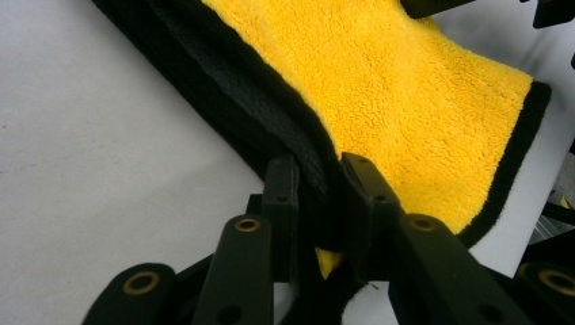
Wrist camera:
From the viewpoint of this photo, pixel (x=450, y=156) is 5.6 inches away.
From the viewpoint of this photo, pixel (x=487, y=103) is 6.2 inches away.
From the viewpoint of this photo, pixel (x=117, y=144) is 4.2 inches away.
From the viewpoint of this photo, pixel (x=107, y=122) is 4.3 inches away.
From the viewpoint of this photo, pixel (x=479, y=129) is 6.0 inches away.
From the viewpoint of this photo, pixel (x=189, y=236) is 4.1 inches away.
